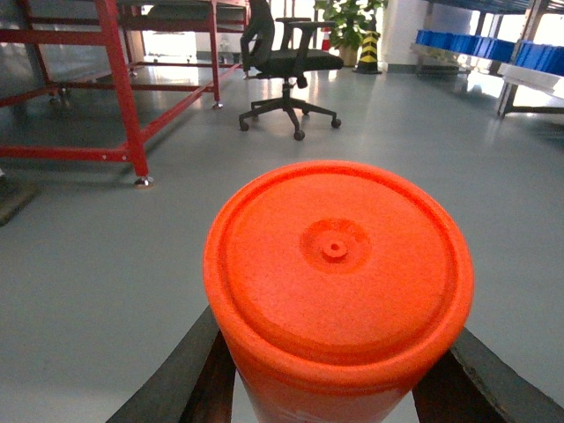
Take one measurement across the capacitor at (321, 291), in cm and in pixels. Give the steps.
True span ~ 4.7 cm
Edge pixels: (205, 291), (473, 291)
Span in the image = 473 - 205 = 268 px
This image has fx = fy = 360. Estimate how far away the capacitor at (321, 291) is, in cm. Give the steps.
Distance = focal length * true span / span in the image = 360 * 4.7 / 268 = 6.3 cm
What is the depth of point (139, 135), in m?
1.383
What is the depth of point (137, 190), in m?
1.431
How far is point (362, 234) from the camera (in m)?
0.067
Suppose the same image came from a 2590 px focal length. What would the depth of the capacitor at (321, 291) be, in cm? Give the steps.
Distance = focal length * true span / span in the image = 2590 * 4.7 / 268 = 45.4 cm
